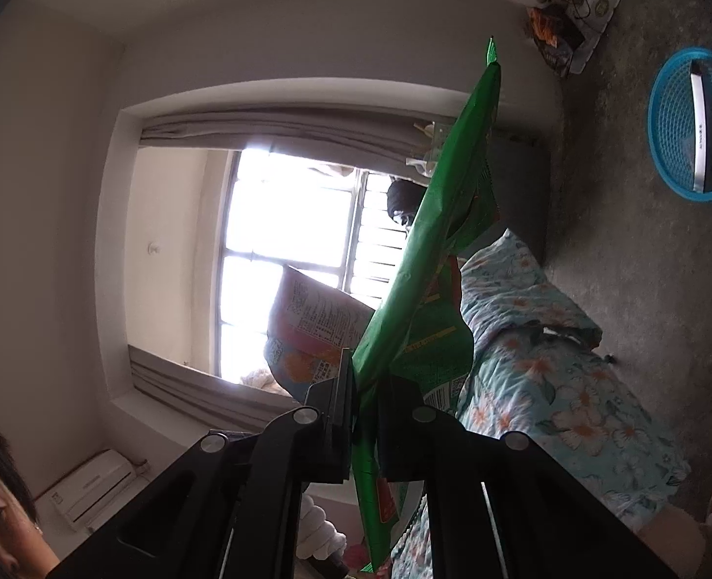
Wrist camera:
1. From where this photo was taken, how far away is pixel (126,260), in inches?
78.5 inches
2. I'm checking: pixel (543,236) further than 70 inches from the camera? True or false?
False
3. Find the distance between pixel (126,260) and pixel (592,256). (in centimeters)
296.5 centimeters
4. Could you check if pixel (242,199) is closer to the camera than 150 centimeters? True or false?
False
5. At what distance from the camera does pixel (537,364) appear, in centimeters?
28.7 centimeters
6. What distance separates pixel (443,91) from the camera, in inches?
40.2 inches
